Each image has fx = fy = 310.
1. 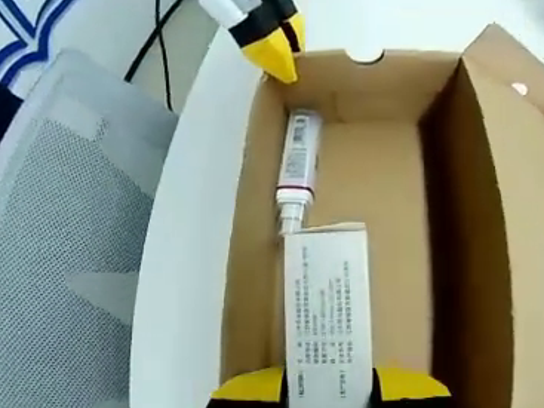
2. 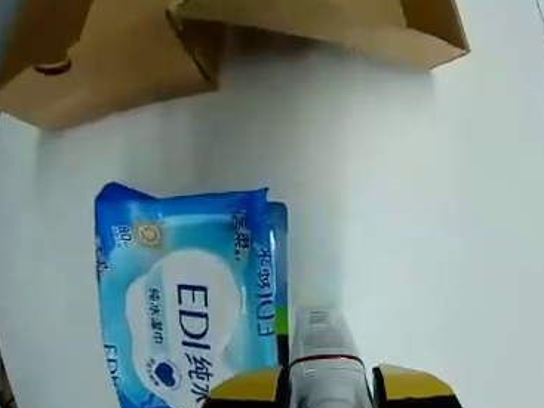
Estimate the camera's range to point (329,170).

0.19 metres

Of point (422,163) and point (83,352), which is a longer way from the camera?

point (83,352)

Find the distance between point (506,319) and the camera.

0.16 metres

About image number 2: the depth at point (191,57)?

0.15 metres

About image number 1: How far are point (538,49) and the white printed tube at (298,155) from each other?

0.38 metres

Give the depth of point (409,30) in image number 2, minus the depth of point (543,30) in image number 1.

-0.17 metres

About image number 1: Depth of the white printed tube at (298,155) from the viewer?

0.25 metres

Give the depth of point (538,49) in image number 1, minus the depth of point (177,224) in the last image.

0.12 metres

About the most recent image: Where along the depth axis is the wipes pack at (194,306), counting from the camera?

0.16 metres

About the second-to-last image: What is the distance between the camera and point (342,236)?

0.10 metres

